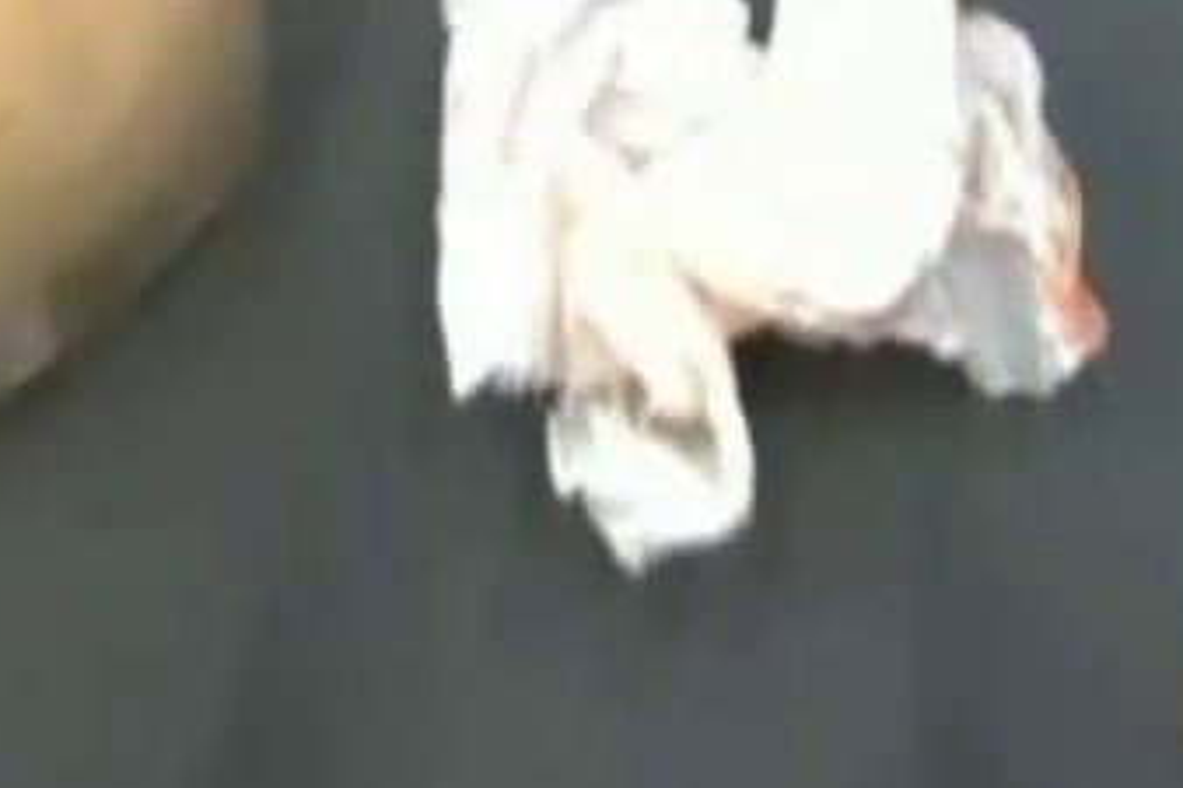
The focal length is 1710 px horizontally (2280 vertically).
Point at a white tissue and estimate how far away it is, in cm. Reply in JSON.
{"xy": [673, 183], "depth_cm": 16.5}
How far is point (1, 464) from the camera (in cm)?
16.9
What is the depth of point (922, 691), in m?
0.167
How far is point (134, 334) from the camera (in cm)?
18.0
